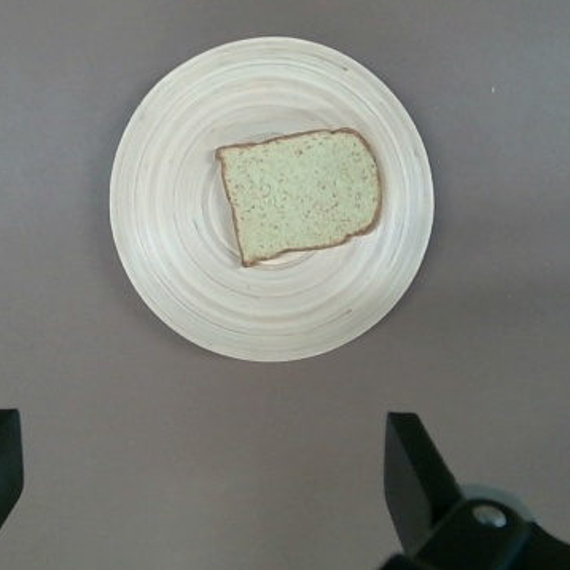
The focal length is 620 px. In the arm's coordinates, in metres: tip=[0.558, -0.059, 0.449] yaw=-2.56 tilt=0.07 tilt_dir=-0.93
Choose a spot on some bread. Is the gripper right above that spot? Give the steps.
Bread: pixel (303, 191)
Spot straight below the gripper: (235, 270)
Offset right in the picture ≈ 0.067 m
Offset up in the picture ≈ 0.076 m
Picture right, in the arm's axes = (cos(yaw), sin(yaw)) = (cos(-2.56), sin(-2.56)) = (-0.836, -0.549)
Picture up, in the arm's axes = (-sin(yaw), cos(yaw)) = (0.549, -0.836)
Move = offset right × picture right + offset up × picture up = 0.067 × (-0.836, -0.549) + 0.076 × (0.549, -0.836) = (-0.014, -0.100) m
Goal = tip + move = (0.558, -0.059) + (-0.014, -0.100) = (0.544, -0.159) m
Distance to move = √((-0.014)² + (-0.100)²) = 0.101 m
Lined up (within 0.02 m)? 0.101 ≥ 0.02, so no
